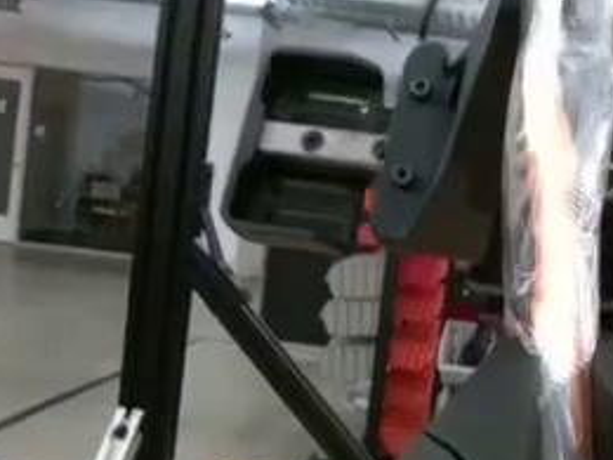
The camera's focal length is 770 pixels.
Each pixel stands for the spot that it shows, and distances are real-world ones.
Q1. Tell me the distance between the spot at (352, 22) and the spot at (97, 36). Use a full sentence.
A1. The distance from the spot at (352, 22) to the spot at (97, 36) is 5 feet.

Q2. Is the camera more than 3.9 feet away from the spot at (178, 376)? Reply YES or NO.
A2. NO

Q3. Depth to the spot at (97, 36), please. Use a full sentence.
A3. Measured from the camera, the spot at (97, 36) is 17 feet away.

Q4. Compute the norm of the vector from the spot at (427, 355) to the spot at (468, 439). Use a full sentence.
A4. In the real scene, the spot at (427, 355) and the spot at (468, 439) are separated by 8 feet, point to point.

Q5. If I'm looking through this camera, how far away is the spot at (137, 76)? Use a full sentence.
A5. From the viewpoint of this photo, the spot at (137, 76) is 17 feet away.

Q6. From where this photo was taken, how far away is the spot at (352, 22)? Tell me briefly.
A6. The spot at (352, 22) is at a depth of 16 feet.

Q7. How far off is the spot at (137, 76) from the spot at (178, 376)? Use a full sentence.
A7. The actual distance between the spot at (178, 376) and the spot at (137, 76) is close to 16 feet.

